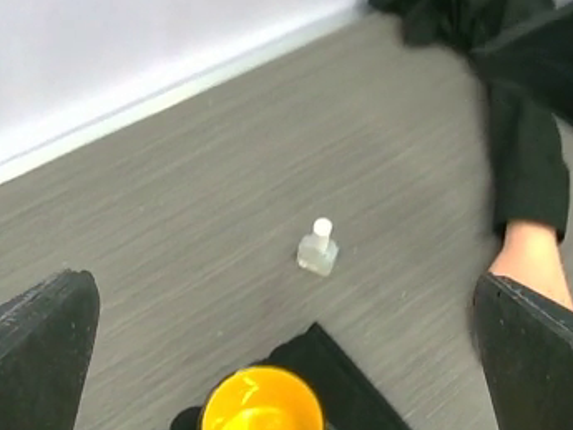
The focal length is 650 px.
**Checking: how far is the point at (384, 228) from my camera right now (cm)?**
Approximately 66 cm

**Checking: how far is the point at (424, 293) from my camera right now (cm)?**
Approximately 62 cm

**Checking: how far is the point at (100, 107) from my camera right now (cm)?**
Approximately 72 cm

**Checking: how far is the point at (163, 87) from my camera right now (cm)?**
Approximately 75 cm

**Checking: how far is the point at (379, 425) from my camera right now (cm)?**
Approximately 54 cm

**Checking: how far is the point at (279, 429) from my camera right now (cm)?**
Approximately 52 cm

